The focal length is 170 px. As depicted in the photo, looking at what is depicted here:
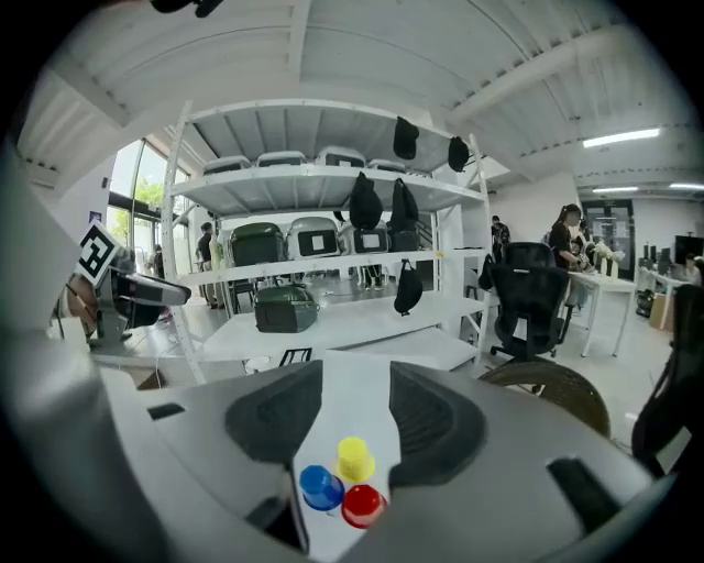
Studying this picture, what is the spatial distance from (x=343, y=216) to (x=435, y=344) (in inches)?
56.21

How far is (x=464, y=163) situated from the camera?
865 mm

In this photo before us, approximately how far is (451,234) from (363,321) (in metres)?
1.280

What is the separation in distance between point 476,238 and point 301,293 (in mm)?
5165

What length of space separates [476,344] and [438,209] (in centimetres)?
137.8

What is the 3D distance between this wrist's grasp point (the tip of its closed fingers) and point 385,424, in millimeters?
357

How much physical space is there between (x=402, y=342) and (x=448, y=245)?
1075mm

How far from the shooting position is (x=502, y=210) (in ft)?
10.993

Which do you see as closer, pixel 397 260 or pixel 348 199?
pixel 397 260

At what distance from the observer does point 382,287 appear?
12.338 ft

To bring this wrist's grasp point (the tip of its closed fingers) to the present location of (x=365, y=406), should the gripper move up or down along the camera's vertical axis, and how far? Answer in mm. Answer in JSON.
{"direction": "down", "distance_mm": 274}

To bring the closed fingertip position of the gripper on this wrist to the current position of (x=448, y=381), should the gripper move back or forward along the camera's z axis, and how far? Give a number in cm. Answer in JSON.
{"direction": "back", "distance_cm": 3.4}

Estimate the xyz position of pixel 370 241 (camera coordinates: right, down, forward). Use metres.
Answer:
(0.086, -0.251, 1.009)

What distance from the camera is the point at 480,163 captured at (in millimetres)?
983

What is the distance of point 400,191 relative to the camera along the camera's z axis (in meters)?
0.735

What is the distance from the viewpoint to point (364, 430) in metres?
0.304

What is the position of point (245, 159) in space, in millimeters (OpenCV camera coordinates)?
(-629, -696, 716)

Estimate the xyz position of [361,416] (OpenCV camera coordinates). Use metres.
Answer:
(0.013, 0.333, 0.346)

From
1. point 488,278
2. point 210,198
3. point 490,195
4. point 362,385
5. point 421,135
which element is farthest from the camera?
point 490,195

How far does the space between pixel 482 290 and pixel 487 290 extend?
29.18 inches

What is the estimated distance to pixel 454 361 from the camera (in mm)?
1139

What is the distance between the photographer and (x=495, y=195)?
3418 millimetres

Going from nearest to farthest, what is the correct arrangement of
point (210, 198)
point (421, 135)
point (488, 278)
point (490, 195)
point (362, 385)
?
1. point (362, 385)
2. point (210, 198)
3. point (421, 135)
4. point (488, 278)
5. point (490, 195)

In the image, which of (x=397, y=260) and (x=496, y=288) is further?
(x=496, y=288)

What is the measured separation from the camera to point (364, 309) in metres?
1.204

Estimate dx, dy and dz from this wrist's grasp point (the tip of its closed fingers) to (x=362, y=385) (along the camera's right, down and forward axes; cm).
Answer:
(2.6, 26.1, 35.0)

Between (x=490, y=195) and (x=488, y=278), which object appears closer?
(x=488, y=278)
